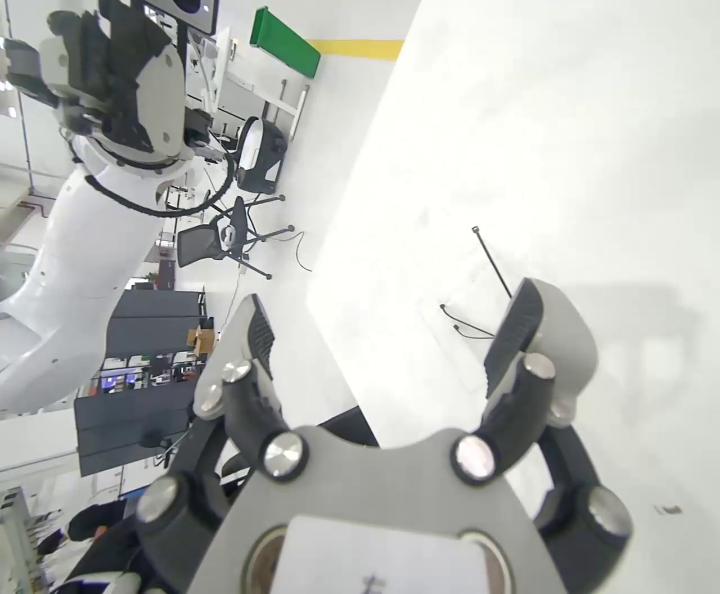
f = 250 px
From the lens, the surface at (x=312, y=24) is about 216 centimeters away.
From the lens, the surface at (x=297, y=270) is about 215 centimeters away.
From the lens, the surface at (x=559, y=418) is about 7 centimeters away.
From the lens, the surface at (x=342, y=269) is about 41 centimeters away.
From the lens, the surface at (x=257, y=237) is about 246 centimeters away.
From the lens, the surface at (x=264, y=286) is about 274 centimeters away.
